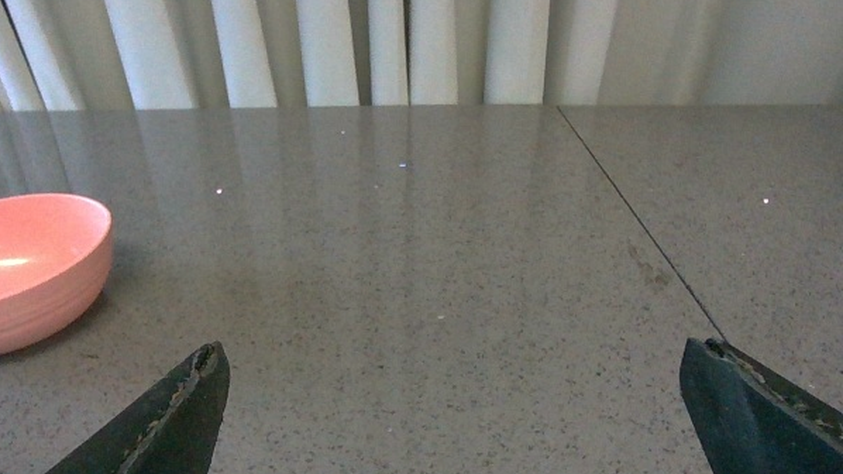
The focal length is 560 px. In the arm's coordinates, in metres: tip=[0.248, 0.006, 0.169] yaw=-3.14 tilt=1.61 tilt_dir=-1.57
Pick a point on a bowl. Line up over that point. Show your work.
Bowl: at (11, 274)
Where the gripper would land: below the image
Error right in the image ≈ -0.275 m
Error up in the image ≈ 0.243 m
Image right, in the arm's axes = (cos(yaw), sin(yaw)) = (cos(-3.14), sin(-3.14)) = (-1.000, -0.002)
Image up, in the arm's axes = (-sin(yaw), cos(yaw)) = (0.002, -1.000)
Move = error right × image right + error up × image up = -0.275 × (-1.000, -0.002) + 0.243 × (0.002, -1.000) = (0.275, -0.242) m
New position = tip + move = (0.248, 0.006) + (0.275, -0.242) = (0.523, -0.236) m
Distance to move = √(0.275² + (-0.242)²) = 0.366 m
Already lined up (within 0.02 m)? 0.366 ≥ 0.02, so no
